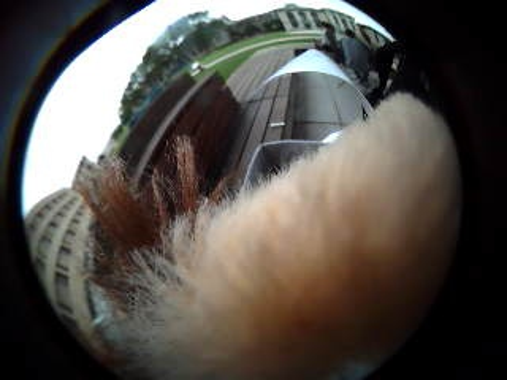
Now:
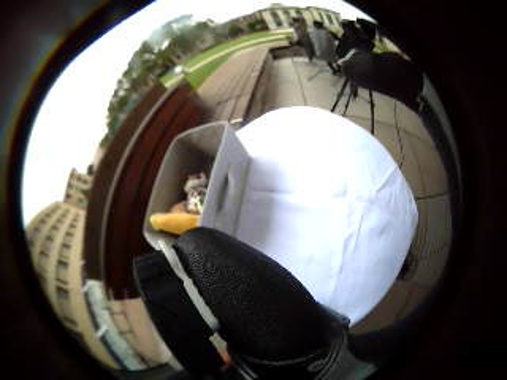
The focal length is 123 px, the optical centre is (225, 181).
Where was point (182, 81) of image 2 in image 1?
[214, 74]
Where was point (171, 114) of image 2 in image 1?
[204, 109]
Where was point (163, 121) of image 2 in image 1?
[196, 116]
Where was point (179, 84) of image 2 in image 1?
[211, 77]
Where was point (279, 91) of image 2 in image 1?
[310, 94]
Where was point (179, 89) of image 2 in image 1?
[211, 82]
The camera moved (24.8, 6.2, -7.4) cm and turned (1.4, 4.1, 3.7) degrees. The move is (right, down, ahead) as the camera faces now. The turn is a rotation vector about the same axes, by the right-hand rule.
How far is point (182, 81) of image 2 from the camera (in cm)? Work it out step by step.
In image 1: (214, 74)
Lens distortion: too large to triangulate
Depth by eye ≈ 120.1 cm
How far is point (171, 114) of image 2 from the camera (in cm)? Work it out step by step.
In image 1: (204, 109)
Lens distortion: too large to triangulate
Depth by eye ≈ 115.5 cm
